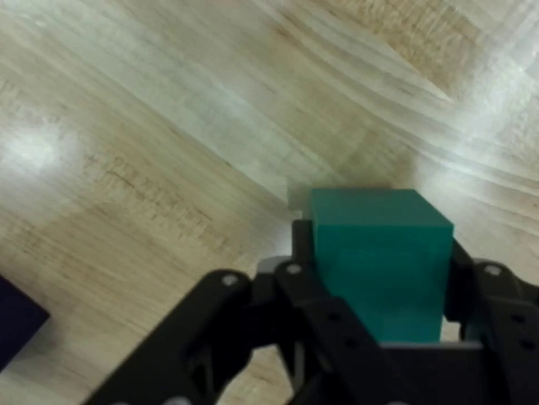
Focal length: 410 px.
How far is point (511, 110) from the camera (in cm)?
17.1
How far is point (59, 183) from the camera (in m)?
0.183
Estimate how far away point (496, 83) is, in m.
0.168
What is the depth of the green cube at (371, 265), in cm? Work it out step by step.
True size ≈ 4.5 cm
Edges: (316, 265), (449, 265)
Apparent size = 449 − 316 = 133 px
Depth = focal length × true size ÷ apparent size = 410 × 4.5 ÷ 133 = 13.9 cm
